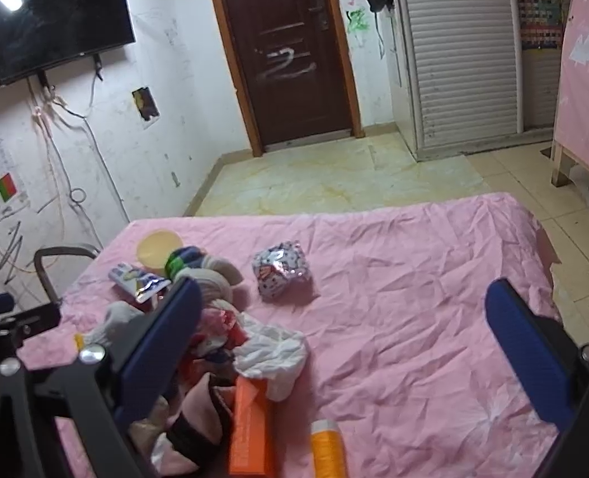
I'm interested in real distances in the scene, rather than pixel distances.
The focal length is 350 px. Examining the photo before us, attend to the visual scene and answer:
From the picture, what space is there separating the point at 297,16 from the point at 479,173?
1.691m

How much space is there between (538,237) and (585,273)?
1.060 m

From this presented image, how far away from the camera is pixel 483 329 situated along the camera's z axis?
236 millimetres

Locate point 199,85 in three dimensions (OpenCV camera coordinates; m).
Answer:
(-0.780, -1.165, 2.442)

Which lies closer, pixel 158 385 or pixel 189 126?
pixel 158 385

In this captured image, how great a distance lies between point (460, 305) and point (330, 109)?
2504 millimetres

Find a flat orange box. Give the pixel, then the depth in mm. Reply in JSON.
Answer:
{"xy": [251, 430], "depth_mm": 204}

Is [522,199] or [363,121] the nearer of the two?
[522,199]

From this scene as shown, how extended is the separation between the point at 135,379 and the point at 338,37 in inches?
100.80

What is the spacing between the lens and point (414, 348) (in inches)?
9.80

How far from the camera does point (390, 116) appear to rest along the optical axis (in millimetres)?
2500

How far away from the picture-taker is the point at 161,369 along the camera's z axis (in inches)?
3.31

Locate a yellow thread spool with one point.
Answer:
(329, 457)

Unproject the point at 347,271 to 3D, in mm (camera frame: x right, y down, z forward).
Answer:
(52, 33, 341)

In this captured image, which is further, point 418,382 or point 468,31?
point 468,31

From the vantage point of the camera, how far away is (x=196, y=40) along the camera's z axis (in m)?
2.222

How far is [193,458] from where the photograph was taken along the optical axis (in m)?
0.189

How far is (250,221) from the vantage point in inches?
18.24

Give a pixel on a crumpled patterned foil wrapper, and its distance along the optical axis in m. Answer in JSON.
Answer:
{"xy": [281, 270], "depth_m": 0.329}

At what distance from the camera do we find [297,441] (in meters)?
0.213
